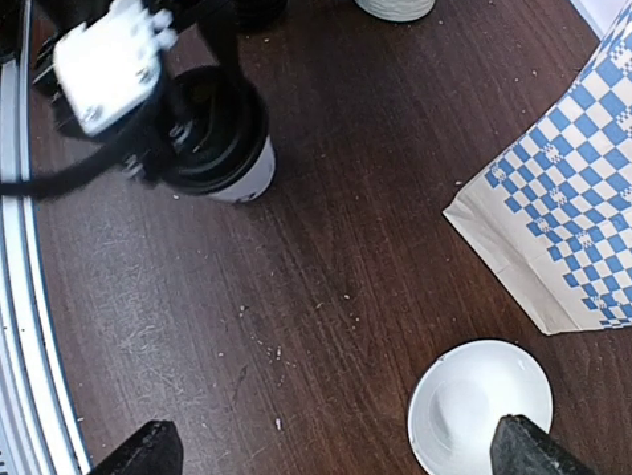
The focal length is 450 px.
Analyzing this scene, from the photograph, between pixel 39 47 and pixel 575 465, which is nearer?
pixel 575 465

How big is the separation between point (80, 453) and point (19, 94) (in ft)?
1.310

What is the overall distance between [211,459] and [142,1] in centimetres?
34.5

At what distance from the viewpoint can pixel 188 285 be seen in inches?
15.25

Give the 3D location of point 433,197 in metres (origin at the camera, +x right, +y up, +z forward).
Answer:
(0.110, 0.037, 0.410)

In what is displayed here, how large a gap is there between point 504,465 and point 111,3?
23.0cm

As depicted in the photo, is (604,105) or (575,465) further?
(604,105)

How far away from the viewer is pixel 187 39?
452mm

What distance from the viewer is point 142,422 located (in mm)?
357

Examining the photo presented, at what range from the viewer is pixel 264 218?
1.323 feet

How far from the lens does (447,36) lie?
45.6 centimetres

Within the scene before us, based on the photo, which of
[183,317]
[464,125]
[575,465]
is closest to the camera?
[575,465]

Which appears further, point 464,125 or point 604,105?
point 464,125

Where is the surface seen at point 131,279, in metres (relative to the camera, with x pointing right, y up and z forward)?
(-0.168, -0.040, 0.388)

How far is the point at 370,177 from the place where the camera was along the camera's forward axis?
414 millimetres

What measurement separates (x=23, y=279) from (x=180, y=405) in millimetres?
203

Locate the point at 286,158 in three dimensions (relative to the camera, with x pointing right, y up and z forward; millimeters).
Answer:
(-27, 74, 418)

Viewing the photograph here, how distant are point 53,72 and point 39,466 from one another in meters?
0.364

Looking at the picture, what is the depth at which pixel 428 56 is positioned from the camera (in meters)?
0.449

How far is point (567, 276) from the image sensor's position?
0.283 metres

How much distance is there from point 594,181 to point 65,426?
46.0cm

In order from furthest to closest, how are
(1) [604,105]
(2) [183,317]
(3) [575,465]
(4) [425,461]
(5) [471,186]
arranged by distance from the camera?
(2) [183,317] → (5) [471,186] → (4) [425,461] → (1) [604,105] → (3) [575,465]

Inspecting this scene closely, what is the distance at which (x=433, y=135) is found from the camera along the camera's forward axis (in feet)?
1.396
